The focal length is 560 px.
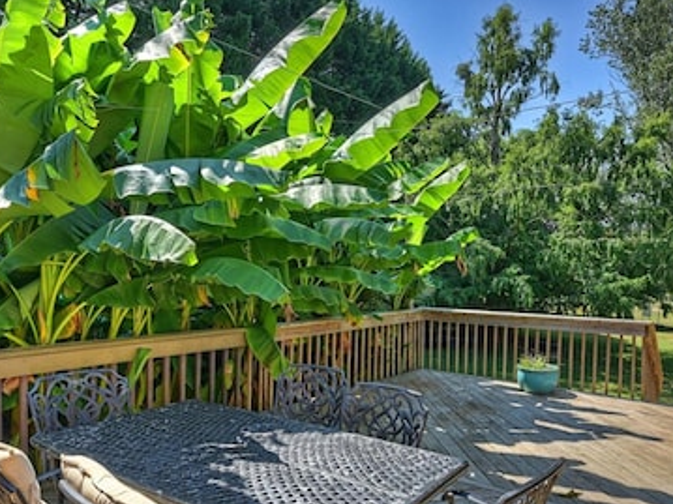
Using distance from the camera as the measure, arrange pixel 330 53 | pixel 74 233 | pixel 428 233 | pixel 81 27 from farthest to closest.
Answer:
pixel 330 53
pixel 428 233
pixel 81 27
pixel 74 233

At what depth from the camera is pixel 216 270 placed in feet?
11.9

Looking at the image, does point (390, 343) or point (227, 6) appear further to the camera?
point (227, 6)

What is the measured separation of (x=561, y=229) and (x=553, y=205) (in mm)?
579

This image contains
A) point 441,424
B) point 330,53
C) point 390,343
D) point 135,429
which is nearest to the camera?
point 135,429

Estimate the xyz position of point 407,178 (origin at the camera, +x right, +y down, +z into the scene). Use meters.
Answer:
(0.71, -0.71, 5.50)

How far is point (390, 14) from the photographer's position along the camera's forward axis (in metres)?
16.5

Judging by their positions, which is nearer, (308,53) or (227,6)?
(308,53)

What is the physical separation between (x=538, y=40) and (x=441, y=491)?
12780 mm

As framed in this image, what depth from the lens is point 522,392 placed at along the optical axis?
6268mm

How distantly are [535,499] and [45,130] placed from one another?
10.5ft

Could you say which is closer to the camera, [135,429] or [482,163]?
[135,429]

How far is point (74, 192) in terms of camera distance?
3.03m

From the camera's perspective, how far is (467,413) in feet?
17.9

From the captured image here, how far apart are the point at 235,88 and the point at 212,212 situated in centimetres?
221

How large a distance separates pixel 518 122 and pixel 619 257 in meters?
4.21

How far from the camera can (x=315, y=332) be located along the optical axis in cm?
555

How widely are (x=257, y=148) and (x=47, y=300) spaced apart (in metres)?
1.78

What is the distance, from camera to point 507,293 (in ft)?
34.9

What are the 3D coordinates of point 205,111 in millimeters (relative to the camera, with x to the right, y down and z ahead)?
(-944, -1014, 4215)

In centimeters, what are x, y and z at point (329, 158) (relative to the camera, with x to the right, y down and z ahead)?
(-5, -81, 500)

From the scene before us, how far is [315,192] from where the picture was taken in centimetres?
412

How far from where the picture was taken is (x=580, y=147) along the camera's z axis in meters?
11.2
